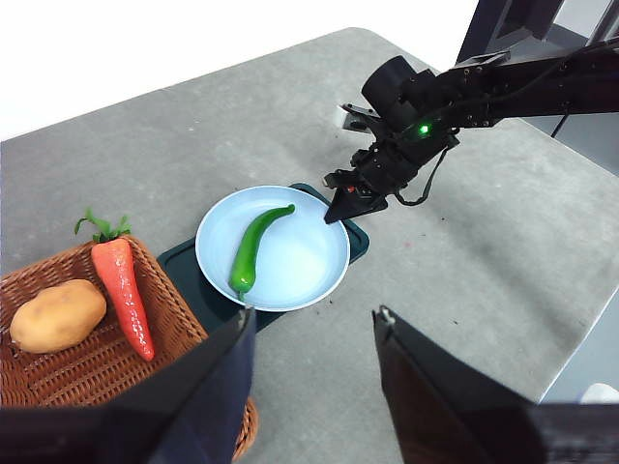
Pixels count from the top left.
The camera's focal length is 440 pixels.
Tell me where the carrot is, measured from the fingertips: x, y, z in m, camera axes x forward, y left, z up.
(0.350, 0.223, -0.002)
Starting at the gripper's fingertips, how far do you go along each camera axis (x forward, y left, z up) to get to the long glossy green pepper? Answer in m as x, y, z.
(0.412, 0.092, -0.033)
